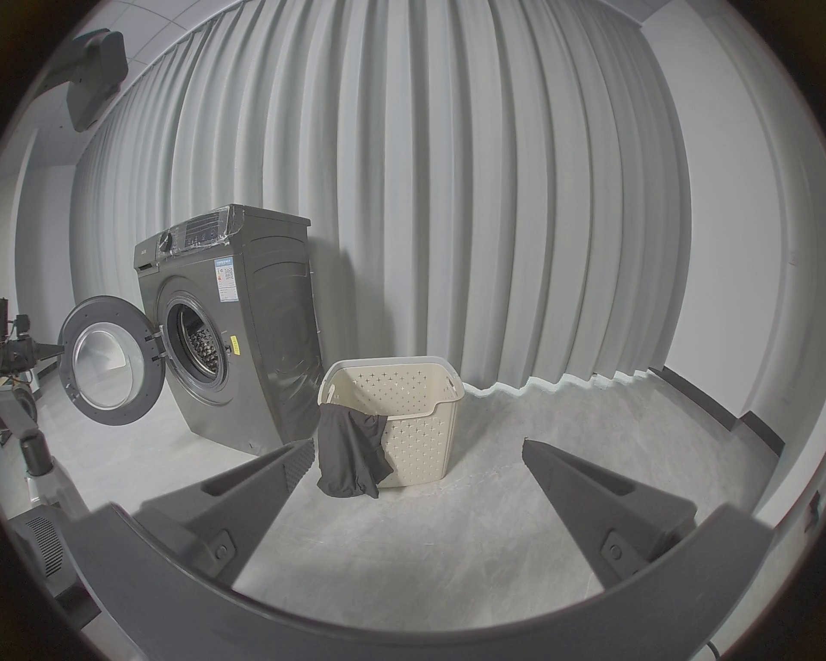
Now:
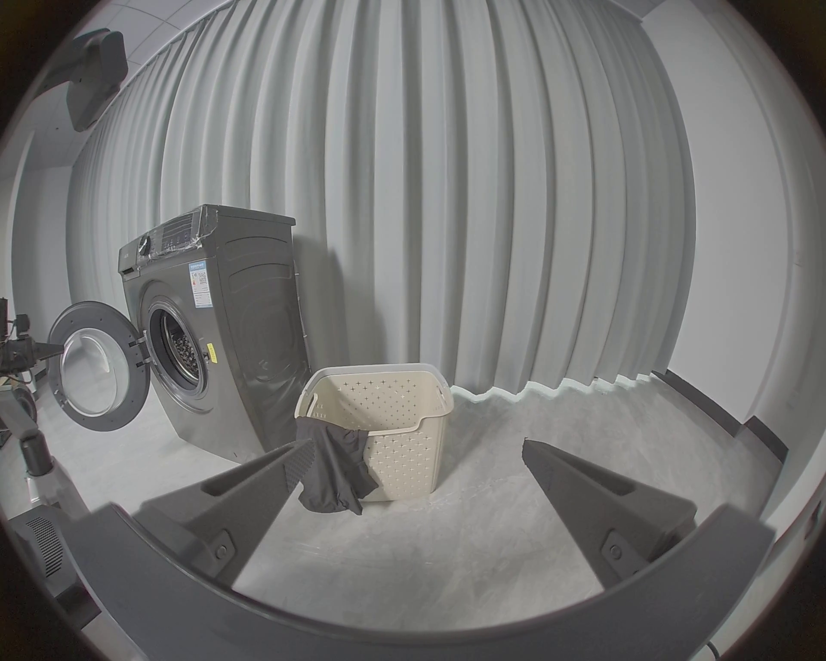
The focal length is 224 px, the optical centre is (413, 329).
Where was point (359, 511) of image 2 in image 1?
[376, 495]
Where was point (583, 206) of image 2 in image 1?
[581, 209]
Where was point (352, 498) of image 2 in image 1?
[370, 482]
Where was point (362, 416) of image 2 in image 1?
[375, 407]
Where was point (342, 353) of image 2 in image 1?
[353, 349]
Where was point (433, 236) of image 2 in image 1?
[440, 238]
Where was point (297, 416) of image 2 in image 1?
[320, 403]
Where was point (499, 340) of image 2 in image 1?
[502, 337]
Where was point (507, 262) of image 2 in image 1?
[509, 263]
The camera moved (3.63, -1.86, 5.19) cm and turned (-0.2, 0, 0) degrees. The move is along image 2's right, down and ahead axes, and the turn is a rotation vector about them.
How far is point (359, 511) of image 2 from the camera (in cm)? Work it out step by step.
Same point in image 1: (376, 495)
Lens distortion: too large to triangulate
Depth ≈ 45.8 cm
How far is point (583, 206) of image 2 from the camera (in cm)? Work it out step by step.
Same point in image 1: (581, 209)
Lens distortion: too large to triangulate
Depth ≈ 75.2 cm
